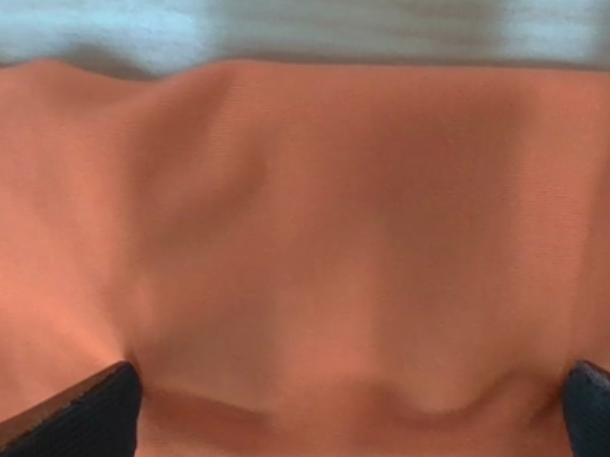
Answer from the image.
What's the length of the vector from the spot at pixel column 140, row 208 to the spot at pixel column 205, row 105? Give it in centimeters.

2.4

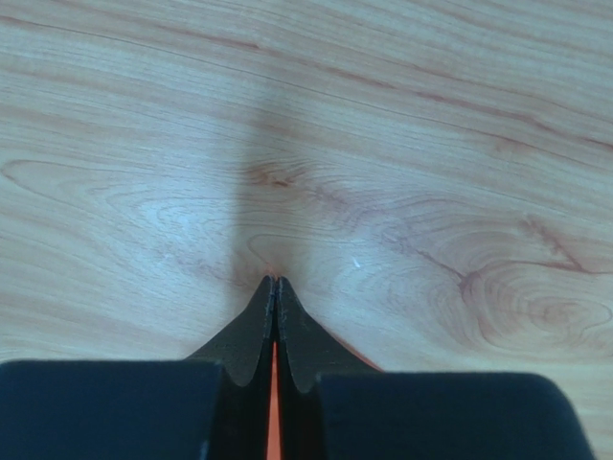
What's the length of the vector from the spot at pixel column 589, row 46 to the spot at pixel column 66, row 280? Give it in centimeters.

19.1

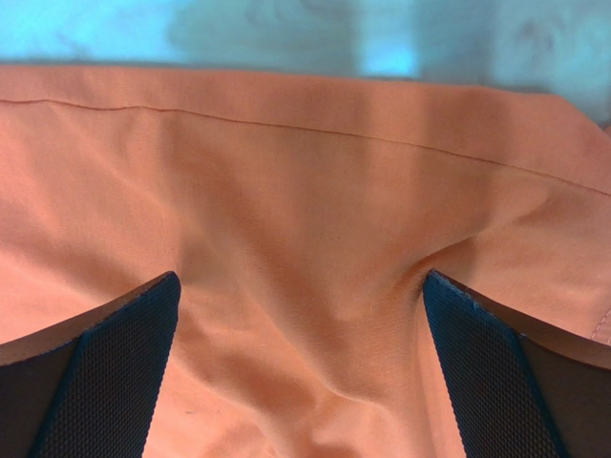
What's the length of the vector from the spot at pixel column 499, row 329 to the spot at pixel column 254, row 273? Give it in centimeters.

8.4

